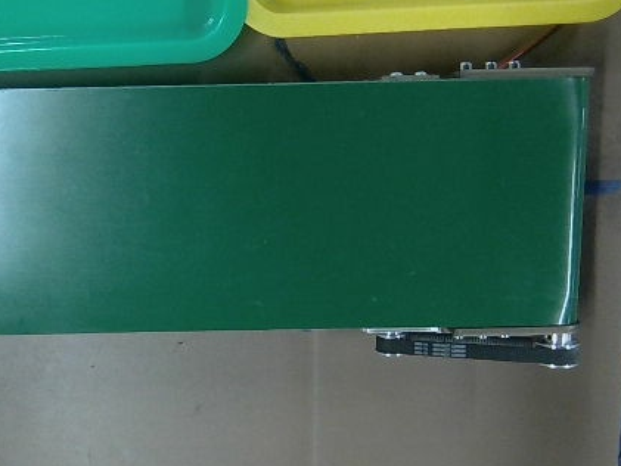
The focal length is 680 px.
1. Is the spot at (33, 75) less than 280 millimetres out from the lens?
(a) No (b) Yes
a
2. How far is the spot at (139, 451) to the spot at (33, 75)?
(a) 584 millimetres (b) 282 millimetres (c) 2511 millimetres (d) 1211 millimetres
b
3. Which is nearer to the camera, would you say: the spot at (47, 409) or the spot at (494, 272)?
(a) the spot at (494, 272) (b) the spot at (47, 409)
a
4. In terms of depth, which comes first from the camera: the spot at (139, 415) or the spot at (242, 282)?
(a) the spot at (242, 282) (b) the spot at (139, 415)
a
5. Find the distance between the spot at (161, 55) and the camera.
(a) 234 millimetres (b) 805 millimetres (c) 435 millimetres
c
